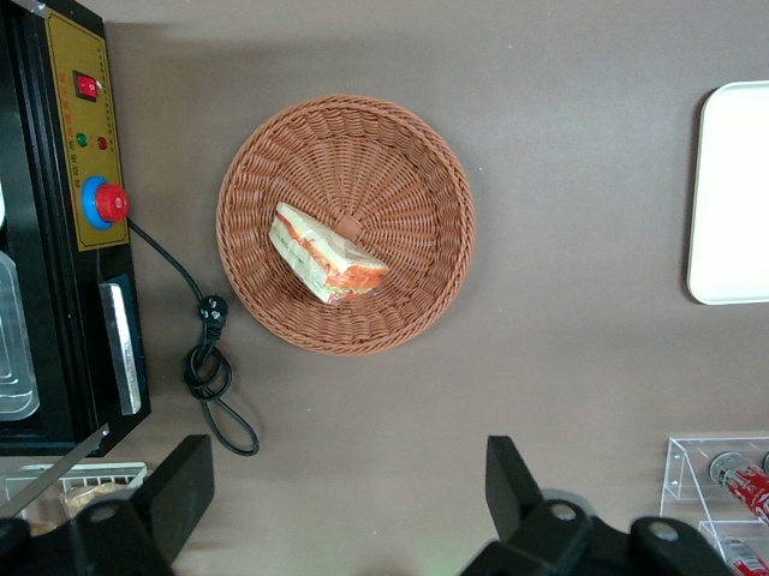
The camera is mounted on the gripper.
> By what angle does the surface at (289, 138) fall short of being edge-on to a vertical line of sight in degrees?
30°
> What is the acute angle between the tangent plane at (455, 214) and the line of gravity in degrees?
29°
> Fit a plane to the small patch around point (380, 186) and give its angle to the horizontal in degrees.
2°
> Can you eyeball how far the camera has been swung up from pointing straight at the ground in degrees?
11°
